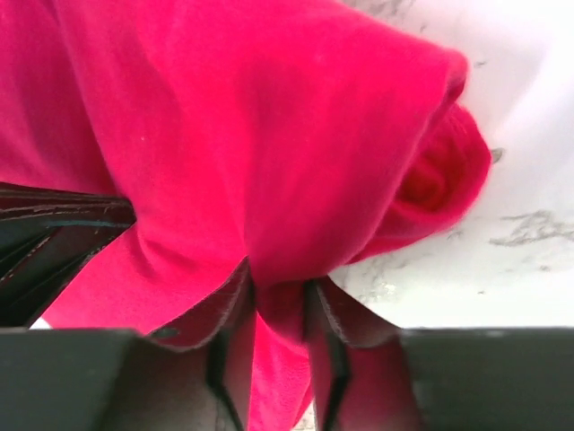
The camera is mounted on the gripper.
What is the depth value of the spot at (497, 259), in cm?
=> 11.8cm
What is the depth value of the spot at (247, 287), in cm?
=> 11.2cm
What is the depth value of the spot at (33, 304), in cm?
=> 14.4cm
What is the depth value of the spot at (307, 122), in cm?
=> 11.2cm
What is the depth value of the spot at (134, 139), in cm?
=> 14.7cm
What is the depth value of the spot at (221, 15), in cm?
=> 11.3cm
